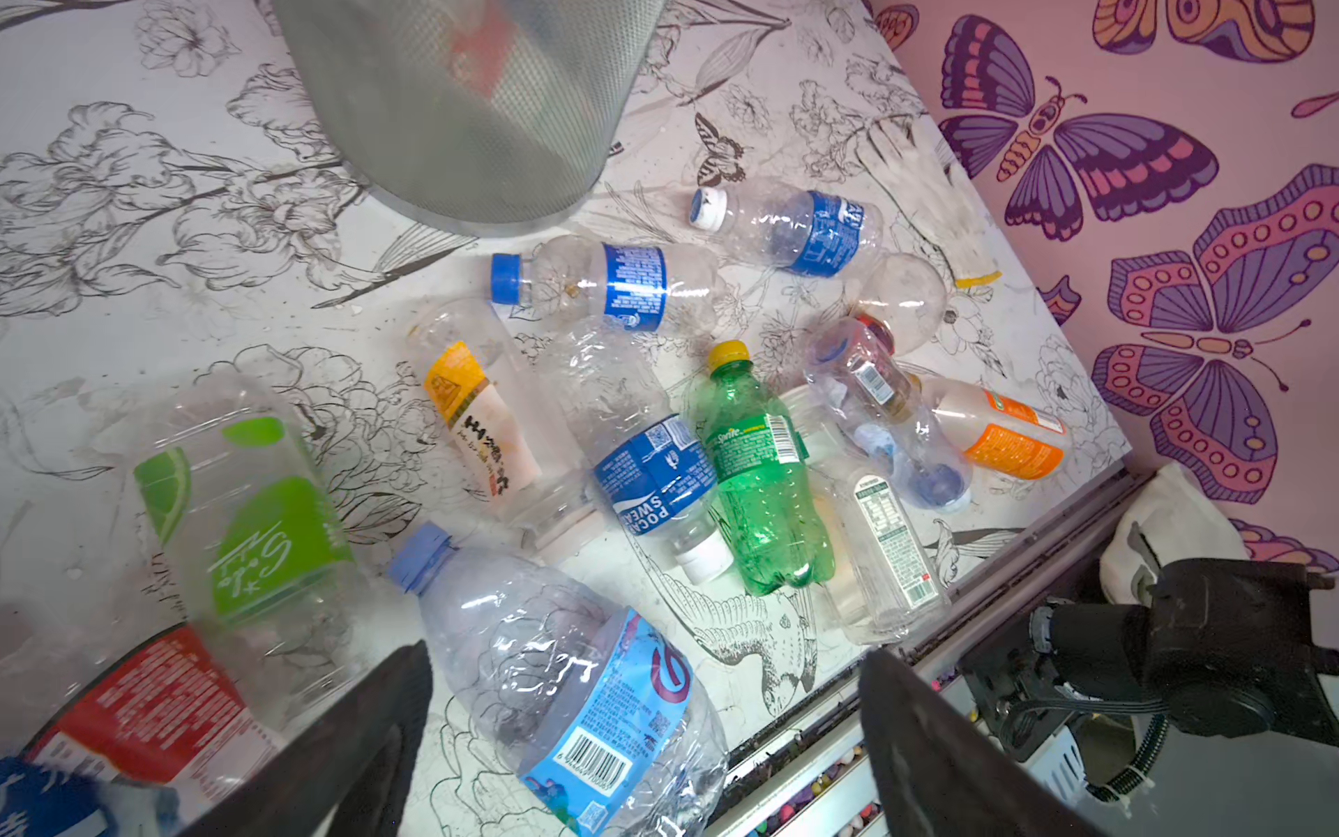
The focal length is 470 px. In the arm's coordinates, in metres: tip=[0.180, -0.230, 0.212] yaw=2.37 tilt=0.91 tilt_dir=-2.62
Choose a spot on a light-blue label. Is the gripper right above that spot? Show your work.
Light-blue label: pixel (623, 720)
Spot straight below the gripper: (530, 640)
Error right in the image ≈ 0.043 m
Error up in the image ≈ -0.033 m
Image right, in the arm's axes = (cos(yaw), sin(yaw)) = (cos(2.37), sin(2.37)) = (-0.717, 0.697)
Image up, in the arm's axes = (-sin(yaw), cos(yaw)) = (-0.697, -0.717)
Move = error right * image right + error up * image up = 0.043 * (-0.717, 0.697) + (-0.033) * (-0.697, -0.717) = (-0.008, 0.054) m
Target = tip + move = (0.180, -0.230) + (-0.008, 0.054) = (0.172, -0.176) m
Distance to move = sqrt((-0.008)^2 + 0.054^2) = 0.055 m
Lined up (within 0.02 m)? 0.055 >= 0.02, so no
